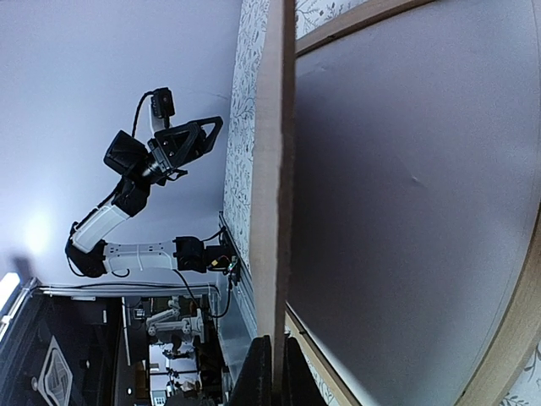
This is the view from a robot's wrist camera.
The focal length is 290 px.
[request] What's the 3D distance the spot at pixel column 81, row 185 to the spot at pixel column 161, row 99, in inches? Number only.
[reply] 20.7
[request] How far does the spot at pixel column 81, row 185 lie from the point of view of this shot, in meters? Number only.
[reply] 0.770
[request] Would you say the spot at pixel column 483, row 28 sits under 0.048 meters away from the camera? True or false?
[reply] False.
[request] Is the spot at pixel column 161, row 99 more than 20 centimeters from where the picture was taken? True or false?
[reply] True.
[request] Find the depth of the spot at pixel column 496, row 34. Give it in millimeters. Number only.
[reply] 92
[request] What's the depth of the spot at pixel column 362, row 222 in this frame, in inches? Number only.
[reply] 8.6
